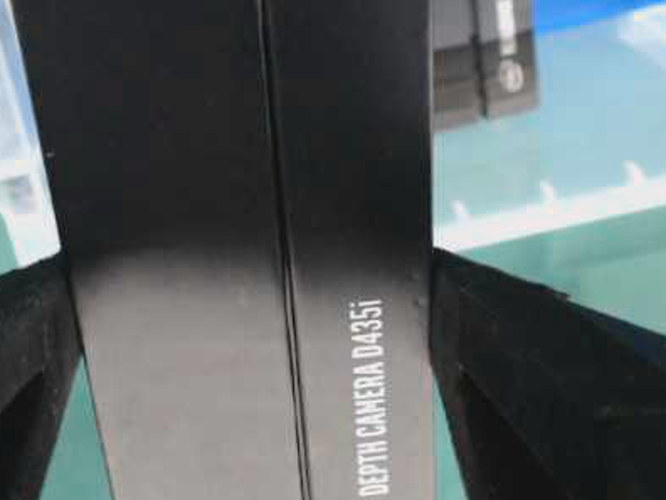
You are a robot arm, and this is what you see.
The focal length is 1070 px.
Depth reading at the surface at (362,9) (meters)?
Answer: I'd estimate 0.13 m.
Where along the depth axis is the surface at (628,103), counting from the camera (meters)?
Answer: The surface at (628,103) sits about 0.41 m away.
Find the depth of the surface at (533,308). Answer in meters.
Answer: Around 0.13 m.
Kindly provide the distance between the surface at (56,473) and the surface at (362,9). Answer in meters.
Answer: My estimate is 0.46 m.
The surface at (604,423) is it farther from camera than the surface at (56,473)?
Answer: no
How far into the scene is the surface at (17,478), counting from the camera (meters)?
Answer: About 0.13 m.
